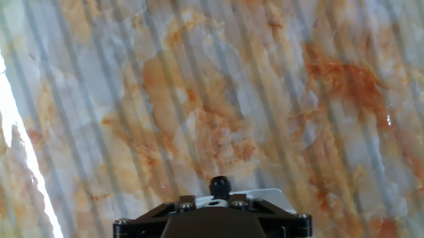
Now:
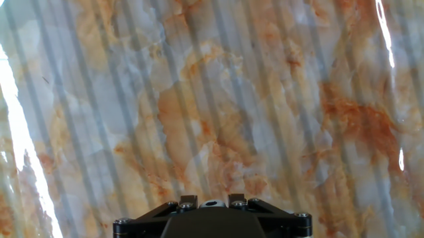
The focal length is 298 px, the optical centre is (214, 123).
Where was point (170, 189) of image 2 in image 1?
[159, 158]
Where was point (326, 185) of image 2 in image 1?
[314, 146]
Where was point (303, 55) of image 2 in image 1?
[284, 17]
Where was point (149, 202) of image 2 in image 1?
[139, 173]
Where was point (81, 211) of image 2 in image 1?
[71, 185]
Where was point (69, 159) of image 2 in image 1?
[57, 134]
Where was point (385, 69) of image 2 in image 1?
[367, 27]
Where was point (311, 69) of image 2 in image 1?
[293, 30]
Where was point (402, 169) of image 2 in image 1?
[390, 126]
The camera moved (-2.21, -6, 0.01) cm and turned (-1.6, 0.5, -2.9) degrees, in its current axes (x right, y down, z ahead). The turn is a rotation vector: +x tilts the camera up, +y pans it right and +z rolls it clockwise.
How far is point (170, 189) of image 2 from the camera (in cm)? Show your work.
Same point in image 1: (159, 158)
Lens distortion: small
With the camera's turn undone = (159, 158) rotated by (1.6, -0.5, 2.9) degrees = (155, 147)
Disparity in y = 147 - 189 = -42 px
Pixels from centre = 147 - 123 = 24 px
Depth = (focal length * move down - pixels from centre * move ahead) / disparity = (298 * (-6) - 24 * 0.01) / (-42) = (-1788 - 0.24) / (-42) = -1788.24 / (-42) = 42.6 cm
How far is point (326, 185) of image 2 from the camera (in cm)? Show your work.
Same point in image 1: (314, 146)
Lens distortion: small
With the camera's turn undone = (314, 146) rotated by (1.6, -0.5, 2.9) degrees = (310, 143)
Disparity in y = 143 - 185 = -42 px
Pixels from centre = 143 - 123 = 20 px
Depth = (focal length * move down - pixels from centre * move ahead) / disparity = (298 * (-6) - 20 * 0.01) / (-42) = (-1788 - 0.2) / (-42) = -1788.2 / (-42) = 42.6 cm
